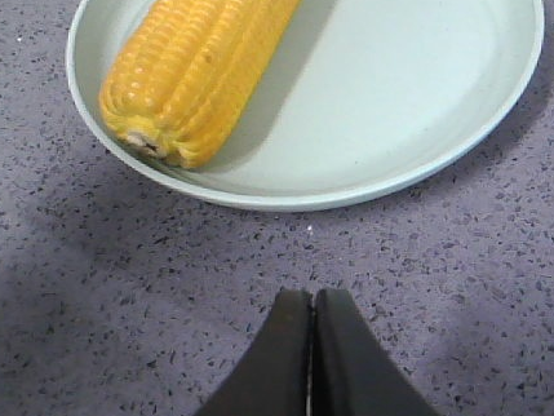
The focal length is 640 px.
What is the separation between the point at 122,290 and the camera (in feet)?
0.721

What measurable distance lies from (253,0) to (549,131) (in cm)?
11.9

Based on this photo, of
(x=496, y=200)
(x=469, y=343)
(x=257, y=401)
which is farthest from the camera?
(x=496, y=200)

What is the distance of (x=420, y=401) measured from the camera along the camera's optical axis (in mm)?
81

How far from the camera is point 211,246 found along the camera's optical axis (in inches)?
8.78

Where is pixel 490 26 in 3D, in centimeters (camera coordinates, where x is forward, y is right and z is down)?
(24.6, 8.4, -7.2)

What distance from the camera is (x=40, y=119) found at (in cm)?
26.9

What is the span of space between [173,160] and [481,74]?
0.386ft

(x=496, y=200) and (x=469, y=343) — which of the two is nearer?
(x=469, y=343)

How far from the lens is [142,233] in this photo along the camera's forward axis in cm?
23.1

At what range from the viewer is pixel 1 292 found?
22.7 centimetres

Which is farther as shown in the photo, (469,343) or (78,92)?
(78,92)

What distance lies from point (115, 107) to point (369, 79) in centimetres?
9.7

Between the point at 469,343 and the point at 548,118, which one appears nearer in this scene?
the point at 469,343

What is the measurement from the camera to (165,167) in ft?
0.778

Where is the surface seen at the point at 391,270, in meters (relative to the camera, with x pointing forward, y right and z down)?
(0.208, 0.038, 0.020)

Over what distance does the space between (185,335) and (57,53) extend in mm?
153

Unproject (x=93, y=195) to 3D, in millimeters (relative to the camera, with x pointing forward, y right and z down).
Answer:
(243, -68, -5)

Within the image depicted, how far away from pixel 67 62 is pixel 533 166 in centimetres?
17.6

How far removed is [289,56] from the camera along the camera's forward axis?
262 mm

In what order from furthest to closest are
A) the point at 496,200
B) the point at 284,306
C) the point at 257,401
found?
the point at 496,200
the point at 284,306
the point at 257,401

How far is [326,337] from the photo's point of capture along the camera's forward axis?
0.098 metres

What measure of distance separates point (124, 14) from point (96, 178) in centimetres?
8.0
